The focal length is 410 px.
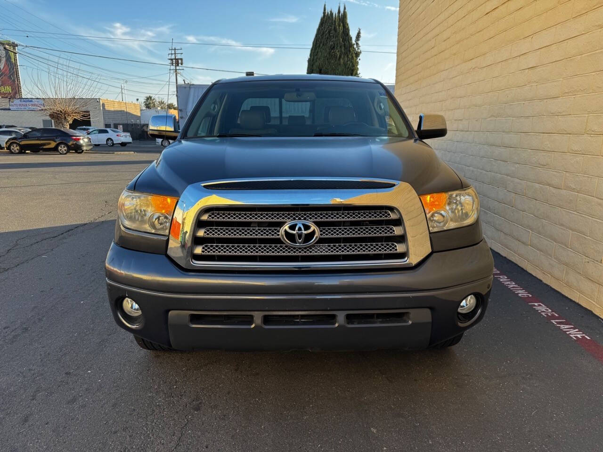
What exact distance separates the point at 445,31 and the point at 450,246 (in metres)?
6.06

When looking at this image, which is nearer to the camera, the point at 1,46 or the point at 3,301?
the point at 3,301

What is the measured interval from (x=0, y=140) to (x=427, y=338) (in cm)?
3149

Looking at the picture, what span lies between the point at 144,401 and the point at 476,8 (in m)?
6.02

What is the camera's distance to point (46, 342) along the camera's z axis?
9.28 ft

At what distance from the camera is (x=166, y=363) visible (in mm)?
2584

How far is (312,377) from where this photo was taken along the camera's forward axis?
2.44 m

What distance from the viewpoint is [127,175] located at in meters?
13.1

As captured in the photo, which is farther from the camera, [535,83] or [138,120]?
[138,120]

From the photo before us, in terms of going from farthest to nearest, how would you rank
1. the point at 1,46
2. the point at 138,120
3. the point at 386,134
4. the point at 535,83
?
the point at 138,120, the point at 1,46, the point at 535,83, the point at 386,134

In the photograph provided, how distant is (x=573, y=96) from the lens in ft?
11.6

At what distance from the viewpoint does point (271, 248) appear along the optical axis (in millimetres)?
1936

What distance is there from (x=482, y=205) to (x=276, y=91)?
3228 millimetres

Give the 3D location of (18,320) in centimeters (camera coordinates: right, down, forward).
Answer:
(-219, 73, 314)

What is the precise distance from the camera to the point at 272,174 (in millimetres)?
1996

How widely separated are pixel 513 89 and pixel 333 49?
2478cm

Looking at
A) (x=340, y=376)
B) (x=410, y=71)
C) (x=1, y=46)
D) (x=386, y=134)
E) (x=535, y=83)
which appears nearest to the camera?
(x=340, y=376)

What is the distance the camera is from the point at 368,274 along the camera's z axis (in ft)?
6.28

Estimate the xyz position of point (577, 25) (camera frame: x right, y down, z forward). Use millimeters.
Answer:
(2385, -1733, 3512)

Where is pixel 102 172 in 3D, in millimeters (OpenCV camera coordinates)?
(-6788, -1823, 13852)

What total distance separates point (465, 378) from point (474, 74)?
179 inches

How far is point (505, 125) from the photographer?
4699 millimetres

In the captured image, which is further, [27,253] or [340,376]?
[27,253]
